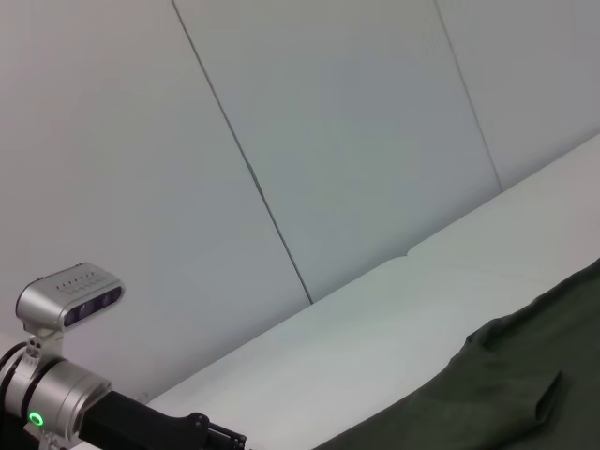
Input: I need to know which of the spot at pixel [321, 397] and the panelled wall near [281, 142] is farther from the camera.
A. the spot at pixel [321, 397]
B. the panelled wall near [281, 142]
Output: B
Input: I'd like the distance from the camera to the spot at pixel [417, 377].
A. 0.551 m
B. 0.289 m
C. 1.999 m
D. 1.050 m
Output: A
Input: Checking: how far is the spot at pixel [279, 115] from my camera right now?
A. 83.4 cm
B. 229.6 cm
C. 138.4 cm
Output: A
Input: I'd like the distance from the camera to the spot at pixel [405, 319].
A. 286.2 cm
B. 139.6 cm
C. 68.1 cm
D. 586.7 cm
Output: C
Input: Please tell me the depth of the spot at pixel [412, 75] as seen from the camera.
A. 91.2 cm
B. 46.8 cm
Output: A
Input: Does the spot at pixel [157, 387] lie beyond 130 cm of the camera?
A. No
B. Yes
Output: A
